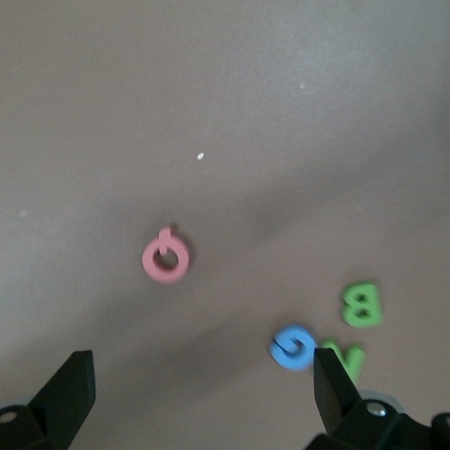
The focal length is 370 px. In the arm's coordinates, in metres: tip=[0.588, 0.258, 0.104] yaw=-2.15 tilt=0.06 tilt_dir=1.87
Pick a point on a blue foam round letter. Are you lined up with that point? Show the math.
Blue foam round letter: pixel (294, 344)
Spot straight below the gripper: (218, 277)
Offset right in the picture ≈ 0.056 m
Offset up in the picture ≈ -0.052 m
Picture right, in the arm's axes = (cos(yaw), sin(yaw)) = (cos(-2.15), sin(-2.15)) = (-0.547, -0.837)
Picture up, in the arm's axes = (-sin(yaw), cos(yaw)) = (0.837, -0.547)
Move = offset right · picture right + offset up · picture up = 0.056 · (-0.547, -0.837) + (-0.052) · (0.837, -0.547) = (-0.074, -0.018) m
Target = tip + move = (0.588, 0.258) + (-0.074, -0.018) = (0.514, 0.240) m
Distance to move = √((-0.074)² + (-0.018)²) = 0.076 m
Lined up (within 0.02 m)? 0.076 ≥ 0.02, so no
